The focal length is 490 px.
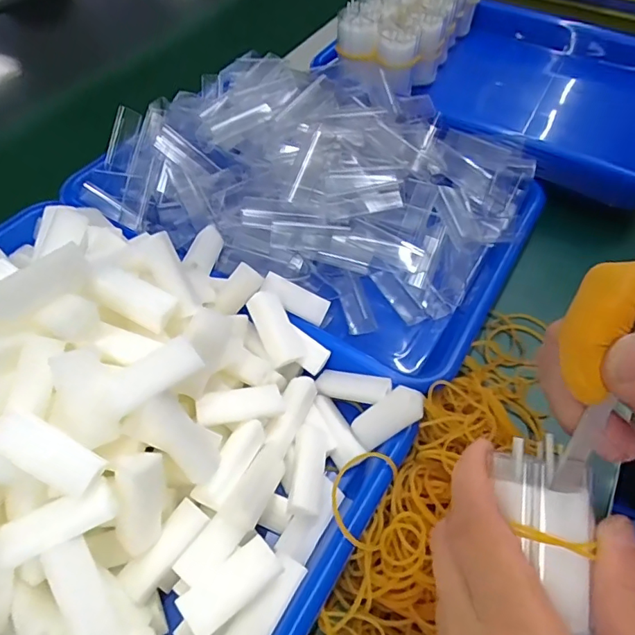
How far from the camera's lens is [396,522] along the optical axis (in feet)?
0.80

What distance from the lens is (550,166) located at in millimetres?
414

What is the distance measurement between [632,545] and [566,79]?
22.95 inches

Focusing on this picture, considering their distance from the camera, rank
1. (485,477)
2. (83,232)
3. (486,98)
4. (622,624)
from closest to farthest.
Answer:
(622,624), (485,477), (83,232), (486,98)

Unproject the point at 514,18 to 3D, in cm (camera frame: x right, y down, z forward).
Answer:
(23.3, -35.5, 58.0)

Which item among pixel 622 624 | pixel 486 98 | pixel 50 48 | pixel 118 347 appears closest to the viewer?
pixel 622 624

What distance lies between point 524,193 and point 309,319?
23.7 cm

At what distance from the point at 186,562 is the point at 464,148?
37.5 centimetres

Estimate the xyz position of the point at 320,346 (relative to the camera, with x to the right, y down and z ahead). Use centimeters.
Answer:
(0.2, 1.8, 29.9)

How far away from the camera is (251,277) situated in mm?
298

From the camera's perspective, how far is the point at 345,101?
0.40 metres

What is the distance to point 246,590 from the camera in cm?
21.8

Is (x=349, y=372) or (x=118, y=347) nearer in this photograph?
(x=118, y=347)

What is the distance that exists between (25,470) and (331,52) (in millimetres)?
435

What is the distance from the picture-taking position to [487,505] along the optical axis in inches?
6.96

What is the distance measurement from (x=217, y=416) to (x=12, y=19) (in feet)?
7.14

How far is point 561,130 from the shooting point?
1.563 feet

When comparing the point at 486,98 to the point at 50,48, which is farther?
the point at 50,48

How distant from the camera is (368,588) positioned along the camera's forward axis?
23.2 cm

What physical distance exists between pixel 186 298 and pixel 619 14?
72.1cm

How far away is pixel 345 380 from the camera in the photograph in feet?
0.99

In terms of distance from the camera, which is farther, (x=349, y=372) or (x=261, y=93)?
(x=261, y=93)

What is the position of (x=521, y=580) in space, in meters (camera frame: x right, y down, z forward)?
(0.064, 0.083, 0.154)
